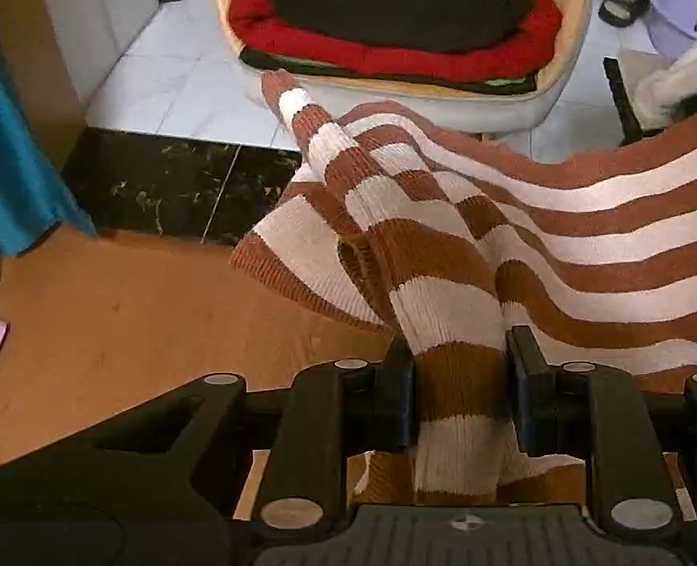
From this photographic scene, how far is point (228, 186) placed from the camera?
4.157ft

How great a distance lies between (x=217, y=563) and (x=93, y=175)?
139.3 centimetres

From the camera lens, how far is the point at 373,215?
0.486ft

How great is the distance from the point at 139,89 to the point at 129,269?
550mm

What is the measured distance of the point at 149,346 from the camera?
1082 millimetres

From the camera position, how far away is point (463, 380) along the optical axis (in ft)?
0.398

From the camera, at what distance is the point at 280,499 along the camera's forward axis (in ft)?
0.231

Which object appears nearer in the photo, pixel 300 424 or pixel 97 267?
pixel 300 424

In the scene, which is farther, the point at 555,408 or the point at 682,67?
the point at 682,67

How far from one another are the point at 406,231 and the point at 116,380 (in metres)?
1.026

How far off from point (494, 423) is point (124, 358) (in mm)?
1052

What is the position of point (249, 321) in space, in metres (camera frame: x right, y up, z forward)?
(-0.182, -0.071, 1.103)

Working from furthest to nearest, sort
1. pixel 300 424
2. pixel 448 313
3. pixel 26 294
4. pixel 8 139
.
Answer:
pixel 26 294
pixel 8 139
pixel 448 313
pixel 300 424

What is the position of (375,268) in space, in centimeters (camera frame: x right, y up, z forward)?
(0.7, 0.4, 14.7)

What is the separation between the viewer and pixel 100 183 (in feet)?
4.217

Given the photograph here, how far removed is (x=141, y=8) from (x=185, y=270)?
888 millimetres

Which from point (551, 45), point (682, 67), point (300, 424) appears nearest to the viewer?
point (300, 424)

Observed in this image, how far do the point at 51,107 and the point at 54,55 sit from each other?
116 mm

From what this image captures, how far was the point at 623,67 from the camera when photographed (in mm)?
724

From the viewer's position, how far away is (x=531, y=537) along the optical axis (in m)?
0.060

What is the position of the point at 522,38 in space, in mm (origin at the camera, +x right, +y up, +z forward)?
(223, 321, 726)

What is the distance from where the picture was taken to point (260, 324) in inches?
43.27

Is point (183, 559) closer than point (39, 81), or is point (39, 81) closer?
point (183, 559)
